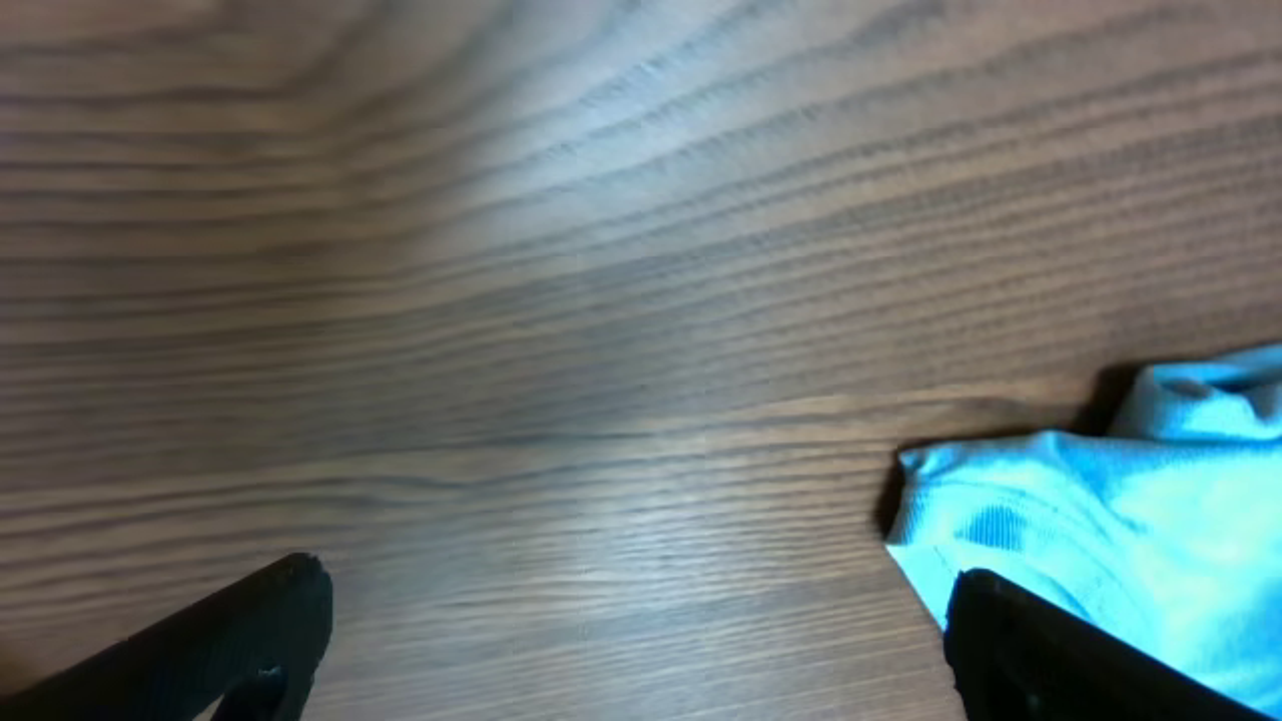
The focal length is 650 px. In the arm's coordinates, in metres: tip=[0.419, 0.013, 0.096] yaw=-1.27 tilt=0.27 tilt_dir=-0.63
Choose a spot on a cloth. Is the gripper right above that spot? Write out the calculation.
Cloth: pixel (1124, 521)
Where the gripper would land: (565, 374)
Offset right in the picture: about 0.210 m
Offset up in the picture: about -0.067 m
Picture right, in the arm's axes = (cos(yaw), sin(yaw)) = (cos(-1.27), sin(-1.27)) = (0.296, -0.955)
Picture up, in the arm's axes = (-sin(yaw), cos(yaw)) = (0.955, 0.296)
Move = offset right * picture right + offset up * picture up = 0.210 * (0.296, -0.955) + (-0.067) * (0.955, 0.296) = (-0.002, -0.220) m
Goal = tip + move = (0.419, 0.013) + (-0.002, -0.220) = (0.417, -0.207) m
Distance to move = sqrt((-0.002)^2 + (-0.220)^2) = 0.220 m
Lined up (within 0.02 m)? 0.220 >= 0.02, so no
